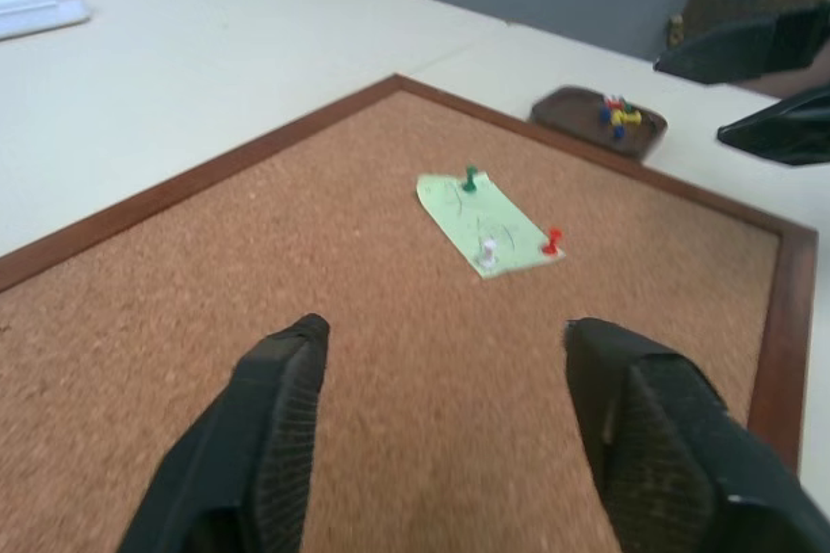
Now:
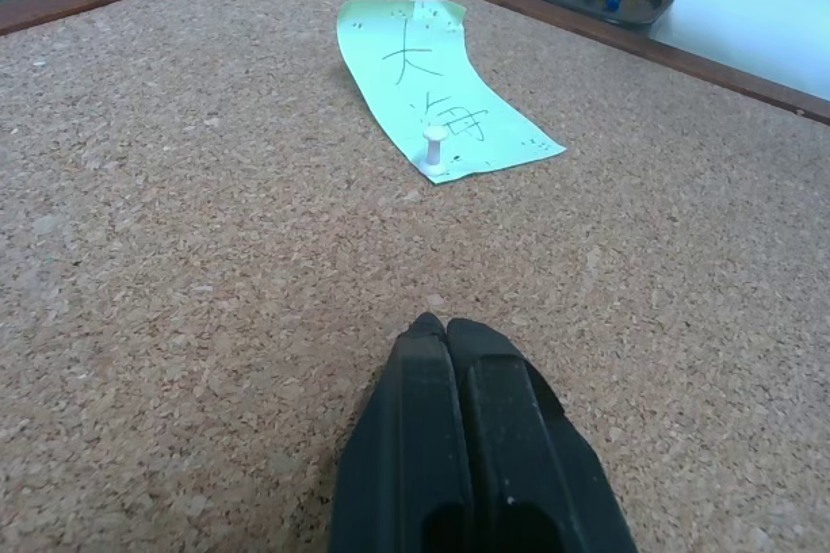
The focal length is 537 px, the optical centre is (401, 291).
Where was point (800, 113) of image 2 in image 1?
[742, 219]
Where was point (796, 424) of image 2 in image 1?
hidden
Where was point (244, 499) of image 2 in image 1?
[402, 428]
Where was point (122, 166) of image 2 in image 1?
[312, 261]
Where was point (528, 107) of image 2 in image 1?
[547, 220]
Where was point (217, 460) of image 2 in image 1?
[387, 411]
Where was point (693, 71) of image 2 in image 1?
[668, 188]
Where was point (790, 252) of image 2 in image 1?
[710, 317]
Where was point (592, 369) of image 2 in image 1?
hidden
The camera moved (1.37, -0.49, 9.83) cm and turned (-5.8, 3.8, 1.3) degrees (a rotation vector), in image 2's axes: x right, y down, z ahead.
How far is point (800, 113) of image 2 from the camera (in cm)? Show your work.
Match in image 1: (742, 219)
Lens distortion: too large to triangulate
Estimated depth ≈ 21.2 cm
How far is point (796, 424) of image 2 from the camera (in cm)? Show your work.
Match in image 1: hidden, so can't triangulate
Estimated depth ≈ 10.8 cm
